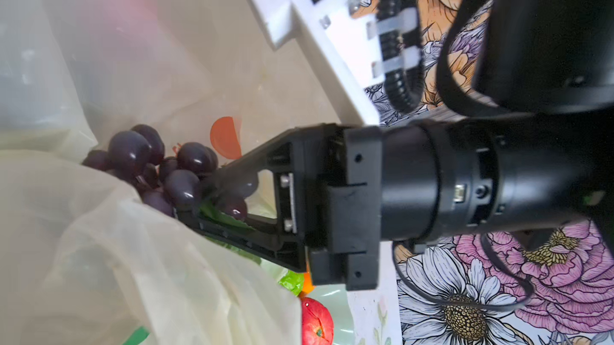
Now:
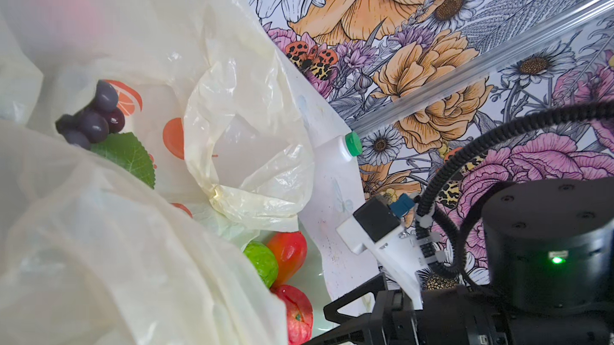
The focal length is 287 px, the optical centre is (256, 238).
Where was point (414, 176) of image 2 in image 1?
hidden
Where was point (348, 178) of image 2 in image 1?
hidden
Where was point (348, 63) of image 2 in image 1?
hidden
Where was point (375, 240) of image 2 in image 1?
moved
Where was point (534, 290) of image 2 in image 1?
moved
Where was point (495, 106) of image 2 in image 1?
hidden
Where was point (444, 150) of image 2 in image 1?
hidden
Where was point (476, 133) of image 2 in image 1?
hidden
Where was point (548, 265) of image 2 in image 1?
moved
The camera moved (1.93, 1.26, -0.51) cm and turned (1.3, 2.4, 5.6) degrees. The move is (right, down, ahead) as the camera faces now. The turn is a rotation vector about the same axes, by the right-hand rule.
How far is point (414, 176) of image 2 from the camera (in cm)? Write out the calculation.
In image 1: hidden, so can't triangulate
Estimated depth ≈ 81.8 cm
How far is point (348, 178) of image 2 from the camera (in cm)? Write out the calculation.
In image 1: hidden, so can't triangulate
Estimated depth ≈ 75.3 cm
